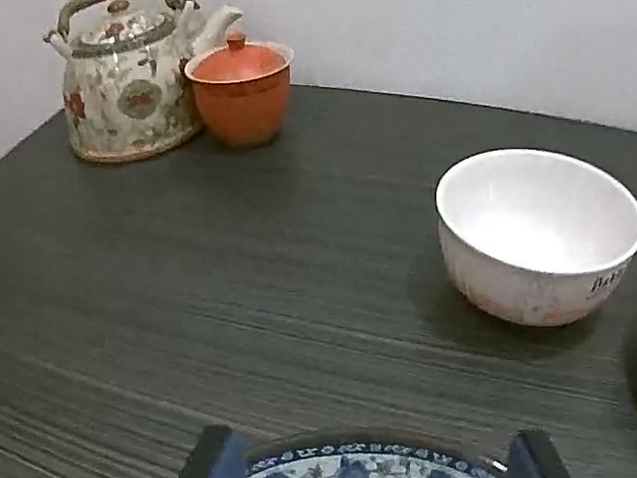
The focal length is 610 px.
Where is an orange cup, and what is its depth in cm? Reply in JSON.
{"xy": [239, 80], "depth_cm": 43.8}
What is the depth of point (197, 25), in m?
0.49
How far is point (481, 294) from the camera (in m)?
0.32
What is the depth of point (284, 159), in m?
0.48
